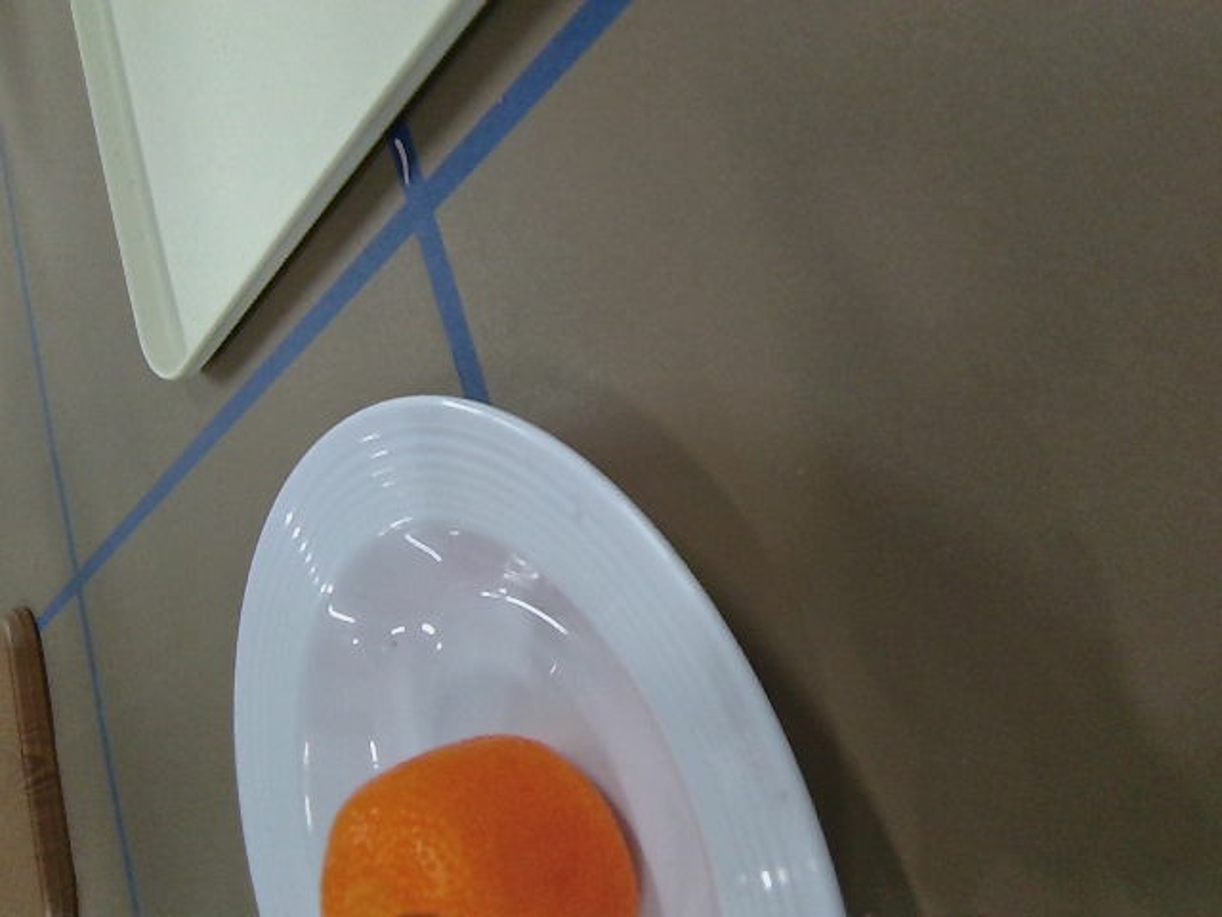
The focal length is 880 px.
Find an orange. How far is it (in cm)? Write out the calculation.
Location: (485, 826)
Endpoints: (333, 826), (619, 826)
Apparent size = 619 - 333 = 286 px
Physical size ≈ 6.3 cm
Depth = focal length * physical size / apparent size = 880 * 6.3 / 286 = 19.4 cm
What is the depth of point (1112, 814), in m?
0.140
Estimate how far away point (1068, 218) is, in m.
0.138
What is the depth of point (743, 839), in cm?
15.0
